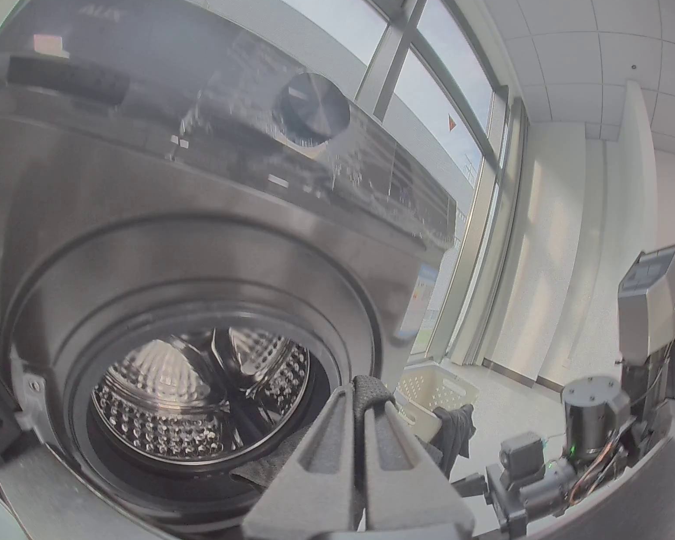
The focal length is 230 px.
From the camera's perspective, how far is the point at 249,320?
18.7 centimetres

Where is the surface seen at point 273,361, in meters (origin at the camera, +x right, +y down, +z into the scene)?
(-0.173, 0.247, 0.575)

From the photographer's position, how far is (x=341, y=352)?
0.278 m

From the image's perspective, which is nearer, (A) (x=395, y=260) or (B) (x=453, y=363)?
(A) (x=395, y=260)

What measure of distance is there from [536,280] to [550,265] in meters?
0.209

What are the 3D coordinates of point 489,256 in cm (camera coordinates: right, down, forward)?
(143.7, -13.0, 186.9)

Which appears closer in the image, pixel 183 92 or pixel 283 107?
pixel 183 92

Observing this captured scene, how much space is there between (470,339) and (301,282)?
7.168ft

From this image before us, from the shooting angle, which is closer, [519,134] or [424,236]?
[424,236]

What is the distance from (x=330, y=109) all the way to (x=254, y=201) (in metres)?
0.097

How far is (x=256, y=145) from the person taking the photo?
0.146m

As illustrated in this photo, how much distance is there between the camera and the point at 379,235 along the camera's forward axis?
247 millimetres

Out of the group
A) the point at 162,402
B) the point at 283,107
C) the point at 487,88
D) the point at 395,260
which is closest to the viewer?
the point at 283,107

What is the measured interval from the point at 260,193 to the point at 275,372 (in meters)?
0.538

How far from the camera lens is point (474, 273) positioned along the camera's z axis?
1.894 metres

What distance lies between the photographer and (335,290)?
24.2 cm

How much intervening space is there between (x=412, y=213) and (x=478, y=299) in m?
2.060

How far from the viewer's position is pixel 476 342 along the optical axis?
6.322 ft

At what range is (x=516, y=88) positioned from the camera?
1.492m

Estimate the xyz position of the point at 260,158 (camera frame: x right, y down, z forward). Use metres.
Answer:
(-0.057, -0.082, 0.152)

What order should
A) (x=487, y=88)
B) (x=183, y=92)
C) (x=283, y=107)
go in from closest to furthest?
1. (x=183, y=92)
2. (x=283, y=107)
3. (x=487, y=88)

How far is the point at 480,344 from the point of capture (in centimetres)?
199.5

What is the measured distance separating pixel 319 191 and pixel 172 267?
131 millimetres
